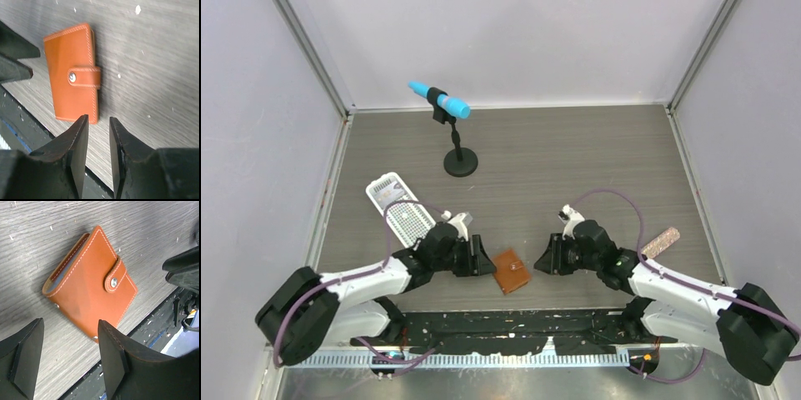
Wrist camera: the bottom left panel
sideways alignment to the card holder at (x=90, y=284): 2 centimeters to the right
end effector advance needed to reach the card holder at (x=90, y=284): 4 centimeters
